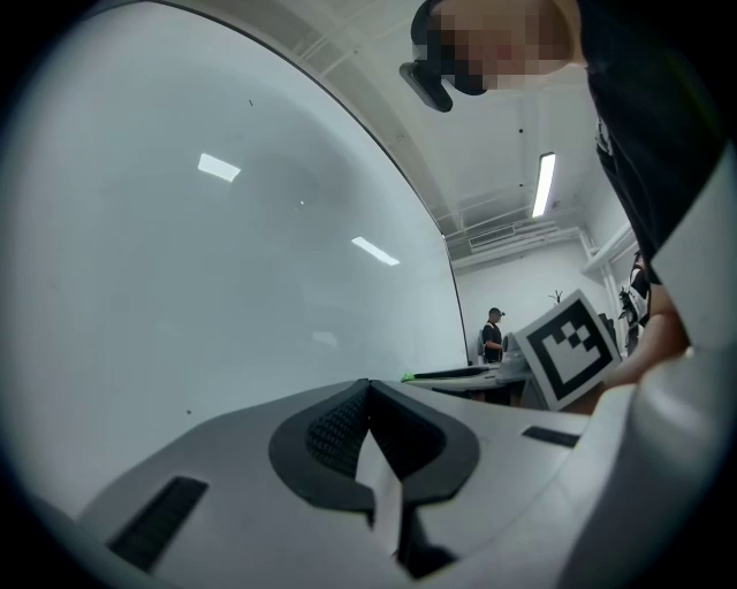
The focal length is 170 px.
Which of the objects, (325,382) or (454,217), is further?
(454,217)

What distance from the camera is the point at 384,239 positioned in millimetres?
255

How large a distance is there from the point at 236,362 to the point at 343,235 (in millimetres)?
151

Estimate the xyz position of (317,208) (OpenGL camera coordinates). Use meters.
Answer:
(-0.050, 0.084, -0.157)

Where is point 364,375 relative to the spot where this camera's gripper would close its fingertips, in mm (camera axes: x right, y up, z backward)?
(-12, -25, -49)

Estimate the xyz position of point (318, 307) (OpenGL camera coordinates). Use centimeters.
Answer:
(-4.0, -1.1, -13.5)

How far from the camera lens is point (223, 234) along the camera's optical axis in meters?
0.087

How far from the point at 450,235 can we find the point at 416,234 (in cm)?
343.4

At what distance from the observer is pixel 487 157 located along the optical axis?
5.821 ft

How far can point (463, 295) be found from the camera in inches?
142.36

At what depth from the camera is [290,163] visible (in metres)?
0.138

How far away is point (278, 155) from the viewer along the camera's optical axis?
0.417 ft

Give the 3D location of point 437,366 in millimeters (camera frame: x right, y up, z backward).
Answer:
(139, -147, -326)

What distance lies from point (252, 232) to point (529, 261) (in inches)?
180.27

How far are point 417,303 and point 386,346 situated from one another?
0.133 metres

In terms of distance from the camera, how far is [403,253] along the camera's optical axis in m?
0.303

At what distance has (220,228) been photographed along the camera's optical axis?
8.5 cm

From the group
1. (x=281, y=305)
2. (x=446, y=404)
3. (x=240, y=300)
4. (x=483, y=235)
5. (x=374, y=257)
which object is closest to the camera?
(x=446, y=404)

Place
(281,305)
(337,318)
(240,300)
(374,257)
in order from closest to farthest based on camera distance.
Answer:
(240,300), (281,305), (337,318), (374,257)

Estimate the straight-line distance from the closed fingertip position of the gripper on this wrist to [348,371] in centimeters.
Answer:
4.6

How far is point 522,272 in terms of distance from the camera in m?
2.988

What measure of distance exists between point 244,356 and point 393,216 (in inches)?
12.32

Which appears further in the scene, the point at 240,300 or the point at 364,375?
the point at 364,375

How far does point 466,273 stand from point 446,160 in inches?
100.27

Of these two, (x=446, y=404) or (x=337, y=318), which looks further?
(x=337, y=318)

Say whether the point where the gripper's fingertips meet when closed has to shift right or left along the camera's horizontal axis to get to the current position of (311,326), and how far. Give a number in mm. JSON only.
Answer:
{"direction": "left", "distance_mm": 51}

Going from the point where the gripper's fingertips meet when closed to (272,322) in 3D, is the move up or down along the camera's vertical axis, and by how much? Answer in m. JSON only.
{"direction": "up", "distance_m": 0.035}
